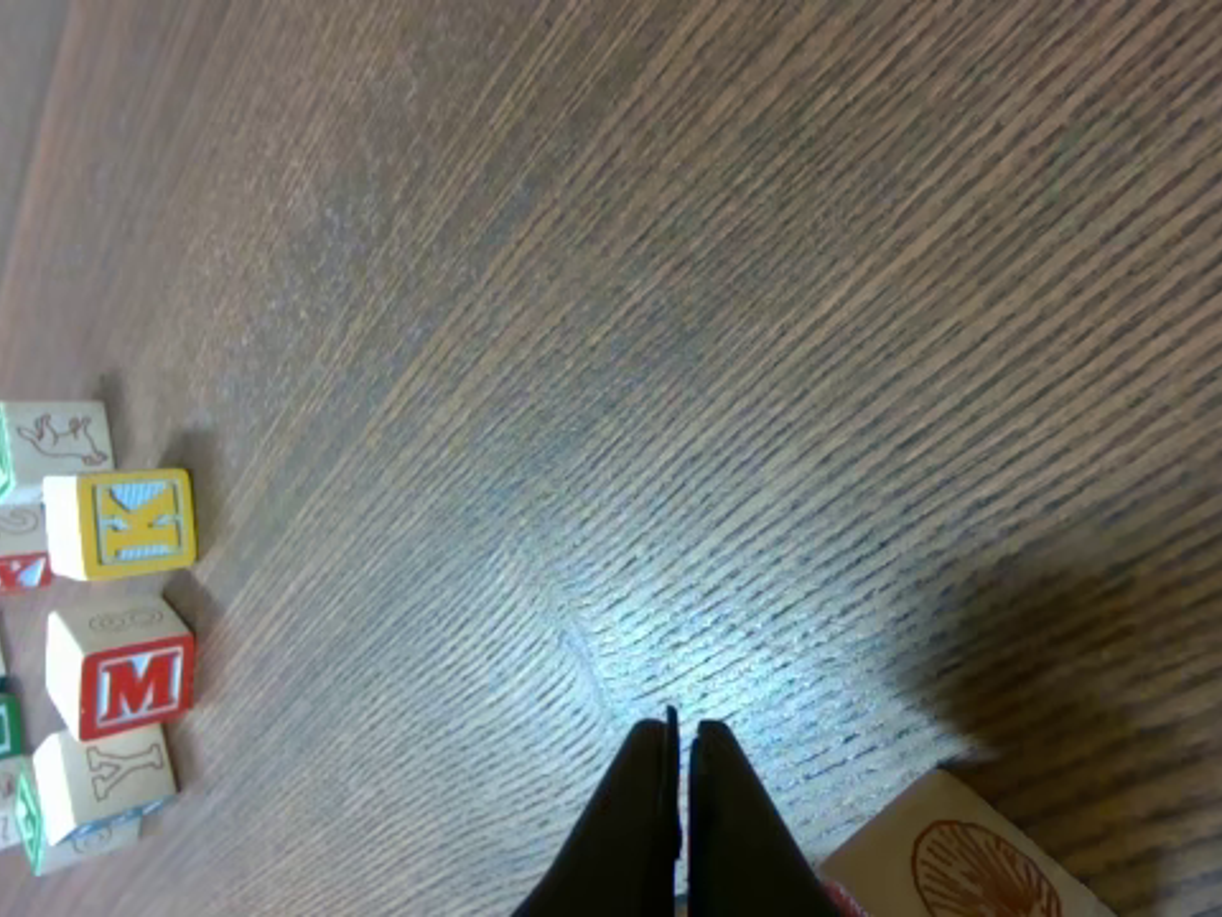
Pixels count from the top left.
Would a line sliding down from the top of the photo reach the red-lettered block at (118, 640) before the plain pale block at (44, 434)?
no
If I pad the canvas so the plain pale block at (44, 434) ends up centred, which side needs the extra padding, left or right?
left
